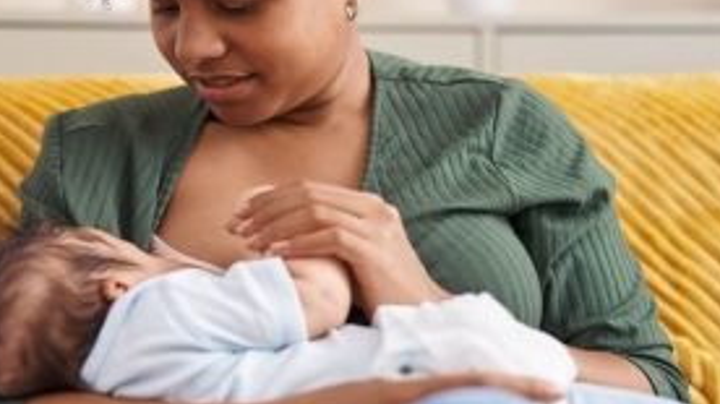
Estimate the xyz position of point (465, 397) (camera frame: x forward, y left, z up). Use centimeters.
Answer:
(94, -6, -11)

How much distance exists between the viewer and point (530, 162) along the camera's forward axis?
4.75 ft

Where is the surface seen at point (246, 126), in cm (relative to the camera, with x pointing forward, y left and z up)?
(145, 10, 7)

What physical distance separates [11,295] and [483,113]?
50 cm

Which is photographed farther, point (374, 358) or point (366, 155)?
point (366, 155)

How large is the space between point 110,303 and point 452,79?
1.54ft

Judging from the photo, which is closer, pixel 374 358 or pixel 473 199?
pixel 374 358

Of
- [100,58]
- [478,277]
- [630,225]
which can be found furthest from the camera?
[100,58]

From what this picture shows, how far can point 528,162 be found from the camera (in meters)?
1.45

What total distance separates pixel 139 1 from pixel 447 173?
179 centimetres

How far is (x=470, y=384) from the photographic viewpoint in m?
1.04

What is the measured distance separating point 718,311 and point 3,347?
819mm

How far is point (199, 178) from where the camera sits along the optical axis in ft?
4.65

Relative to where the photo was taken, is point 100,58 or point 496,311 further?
point 100,58

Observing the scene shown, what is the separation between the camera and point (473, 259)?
4.45 feet

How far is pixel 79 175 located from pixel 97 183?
0.06ft

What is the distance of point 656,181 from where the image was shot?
5.74 feet

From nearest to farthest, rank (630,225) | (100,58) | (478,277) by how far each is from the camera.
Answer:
(478,277)
(630,225)
(100,58)

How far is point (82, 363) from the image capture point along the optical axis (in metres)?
1.18

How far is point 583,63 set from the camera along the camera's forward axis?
3148mm

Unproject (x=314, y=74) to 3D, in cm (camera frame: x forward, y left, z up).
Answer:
(140, 4, 11)

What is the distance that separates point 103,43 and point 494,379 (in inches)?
79.8

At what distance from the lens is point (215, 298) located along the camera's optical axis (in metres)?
1.15
